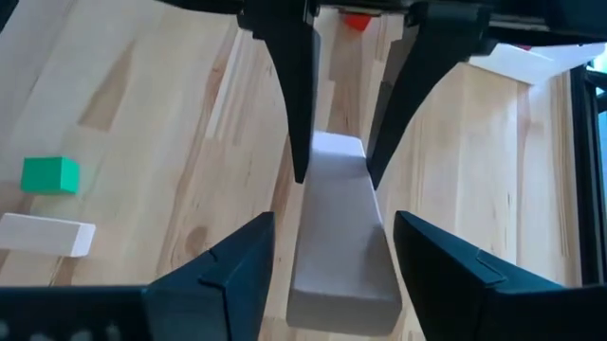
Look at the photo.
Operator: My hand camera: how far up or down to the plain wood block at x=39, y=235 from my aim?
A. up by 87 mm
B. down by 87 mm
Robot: B. down by 87 mm
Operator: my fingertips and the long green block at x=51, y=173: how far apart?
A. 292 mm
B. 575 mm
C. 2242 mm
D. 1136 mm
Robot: A. 292 mm
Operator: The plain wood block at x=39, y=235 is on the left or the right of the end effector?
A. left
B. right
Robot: A. left
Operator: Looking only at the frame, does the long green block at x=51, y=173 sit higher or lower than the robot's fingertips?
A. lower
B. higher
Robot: B. higher
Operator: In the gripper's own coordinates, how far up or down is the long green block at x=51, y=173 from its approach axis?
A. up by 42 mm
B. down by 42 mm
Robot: B. down by 42 mm
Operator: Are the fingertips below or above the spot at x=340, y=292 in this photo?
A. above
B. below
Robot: A. above
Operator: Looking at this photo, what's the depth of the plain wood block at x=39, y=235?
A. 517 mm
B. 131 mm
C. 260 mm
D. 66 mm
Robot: C. 260 mm
